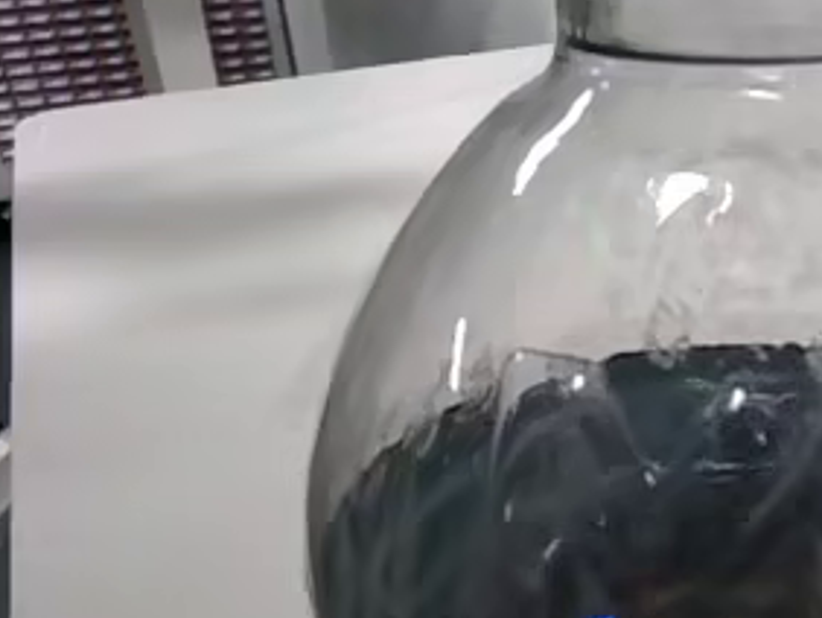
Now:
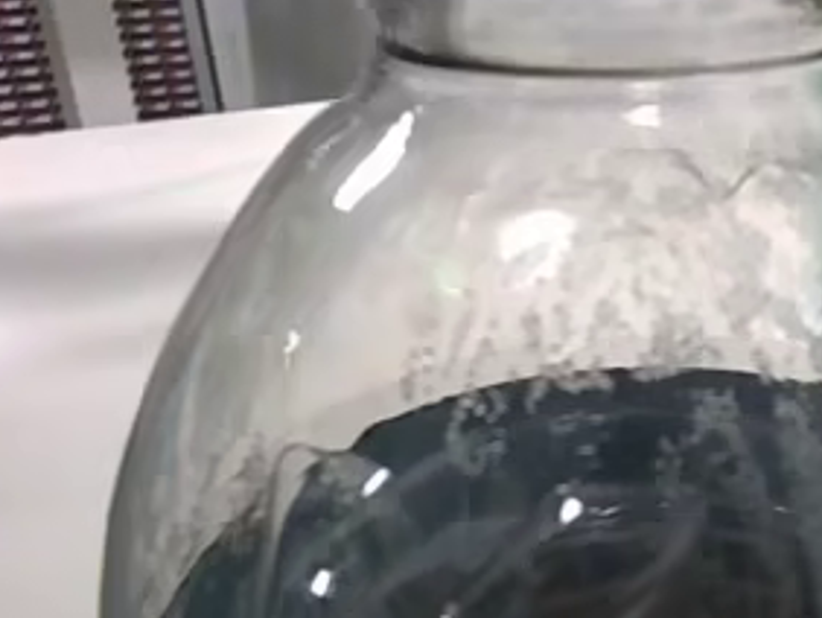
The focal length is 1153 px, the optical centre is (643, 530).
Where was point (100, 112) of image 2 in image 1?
[183, 78]
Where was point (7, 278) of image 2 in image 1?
[111, 238]
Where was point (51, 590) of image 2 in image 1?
[173, 540]
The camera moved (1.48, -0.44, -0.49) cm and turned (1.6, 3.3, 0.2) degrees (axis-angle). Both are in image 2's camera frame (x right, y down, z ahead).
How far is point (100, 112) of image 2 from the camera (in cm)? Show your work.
Same point in image 1: (183, 78)
Lens distortion: small
Without the rotation = (183, 78) rotated by (-1.6, -3.3, -0.2) degrees = (108, 106)
Disparity in x = 108 − 100 = 8 px, too small to triangulate
Depth ≈ 149.4 cm
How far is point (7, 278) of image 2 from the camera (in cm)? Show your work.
Same point in image 1: (111, 238)
Lens distortion: too large to triangulate
Depth ≈ 53.6 cm
